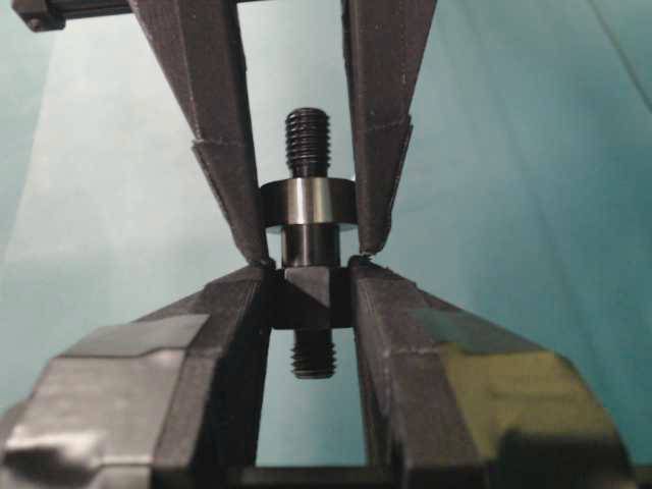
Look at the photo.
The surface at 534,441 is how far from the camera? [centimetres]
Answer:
7 cm
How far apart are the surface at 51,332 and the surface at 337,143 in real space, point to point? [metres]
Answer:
0.17 m
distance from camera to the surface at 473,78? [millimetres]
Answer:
358 mm
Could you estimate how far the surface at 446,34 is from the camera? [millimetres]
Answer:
383 mm
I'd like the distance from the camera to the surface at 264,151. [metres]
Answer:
0.35 m
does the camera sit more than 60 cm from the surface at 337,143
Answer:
no
